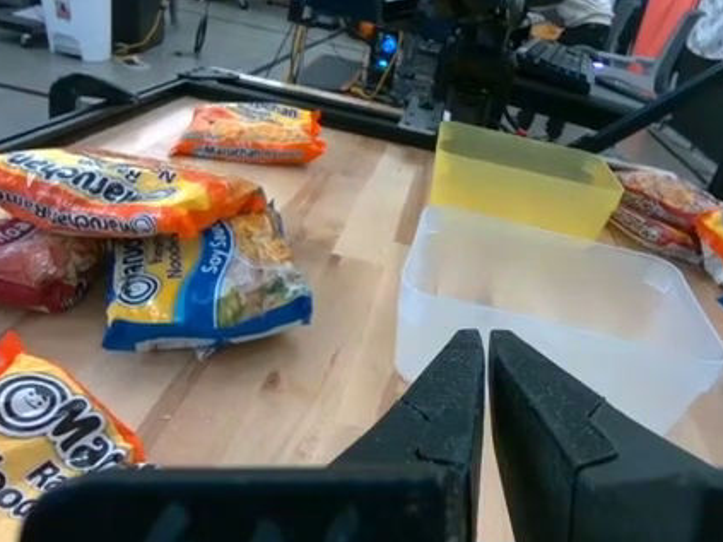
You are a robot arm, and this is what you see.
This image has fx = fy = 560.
After a 10 centimetres push forward along its pointing axis, is the end effector still shy of the orange-yellow Maruchan packet at [11, 431]? No
After a 9 centimetres push forward along its pointing axis, is the end effector still shy of the orange maruchan noodle packet at [86, 192]? Yes
Calculate the end-effector-frame translation, excluding approach, that aligns the gripper with the orange-yellow Maruchan packet at [11, 431]. In cm, please. Number only. Use signs: + is right and up. -14.7, -5.8
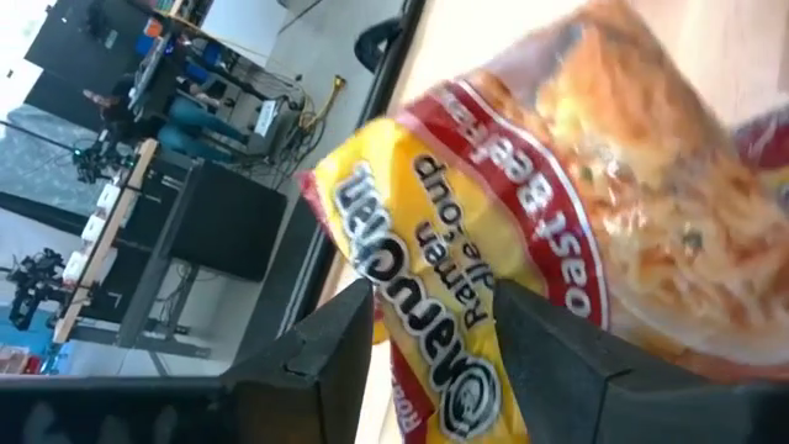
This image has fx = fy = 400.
Calculate the end-effector-frame translation, excluding approach, that aligns the gripper with the packet at [555, 178]. In cm, please. Number only. Positive means right and up. +2.5, +3.5
